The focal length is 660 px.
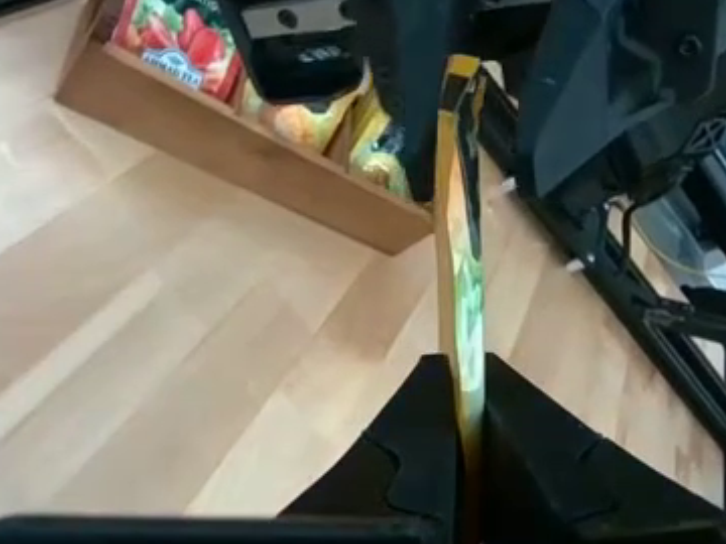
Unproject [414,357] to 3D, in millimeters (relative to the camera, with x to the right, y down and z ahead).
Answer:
(35, 58, 446)

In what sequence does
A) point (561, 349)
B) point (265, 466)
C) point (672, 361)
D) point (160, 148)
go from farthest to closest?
point (672, 361), point (561, 349), point (160, 148), point (265, 466)

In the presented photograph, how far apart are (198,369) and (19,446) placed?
0.091 metres

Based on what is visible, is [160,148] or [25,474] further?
[160,148]

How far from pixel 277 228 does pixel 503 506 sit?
350 millimetres

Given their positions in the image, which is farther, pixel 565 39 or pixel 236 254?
pixel 236 254

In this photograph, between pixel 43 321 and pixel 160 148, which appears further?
pixel 160 148

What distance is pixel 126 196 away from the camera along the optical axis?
350mm

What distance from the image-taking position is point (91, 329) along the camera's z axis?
308 millimetres

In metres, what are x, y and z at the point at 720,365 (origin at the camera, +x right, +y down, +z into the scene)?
(0.427, 0.111, 0.765)

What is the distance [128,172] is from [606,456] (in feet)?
1.100

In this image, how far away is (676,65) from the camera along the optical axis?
0.154 meters

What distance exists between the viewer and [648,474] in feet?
0.207

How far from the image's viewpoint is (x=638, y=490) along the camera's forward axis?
6.0 cm

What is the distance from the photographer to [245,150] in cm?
37.8

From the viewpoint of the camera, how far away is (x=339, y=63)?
0.215 metres

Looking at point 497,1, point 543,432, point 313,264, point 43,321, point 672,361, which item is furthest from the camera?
point 672,361

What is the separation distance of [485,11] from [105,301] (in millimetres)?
228

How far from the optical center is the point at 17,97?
1.084 feet

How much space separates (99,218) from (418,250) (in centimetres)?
23.9

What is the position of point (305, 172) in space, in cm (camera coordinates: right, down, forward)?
(-3.4, -6.0, 39.5)

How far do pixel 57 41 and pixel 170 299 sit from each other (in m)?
0.157

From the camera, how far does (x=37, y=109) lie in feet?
1.102
